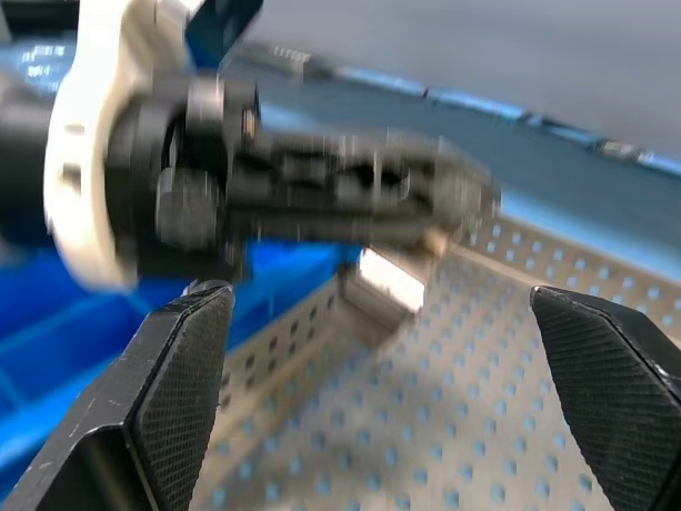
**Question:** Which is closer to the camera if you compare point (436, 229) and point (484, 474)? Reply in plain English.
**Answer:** It looks like point (436, 229) is nearer.

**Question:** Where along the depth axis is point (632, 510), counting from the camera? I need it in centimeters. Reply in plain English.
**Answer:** I'd say 6.7 centimeters.

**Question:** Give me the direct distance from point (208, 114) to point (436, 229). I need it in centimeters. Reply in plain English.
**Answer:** Roughly 6.6 centimeters in a straight line.

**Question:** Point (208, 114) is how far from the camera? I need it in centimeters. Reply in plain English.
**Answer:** The depth is 10.5 centimeters.

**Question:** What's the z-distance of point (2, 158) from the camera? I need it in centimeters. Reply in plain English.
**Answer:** 9.8 centimeters, roughly.

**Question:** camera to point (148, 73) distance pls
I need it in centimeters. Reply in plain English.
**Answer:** Its depth is about 11.6 centimeters.

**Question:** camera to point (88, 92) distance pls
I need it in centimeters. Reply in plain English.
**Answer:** I'd estimate 9.6 centimeters.

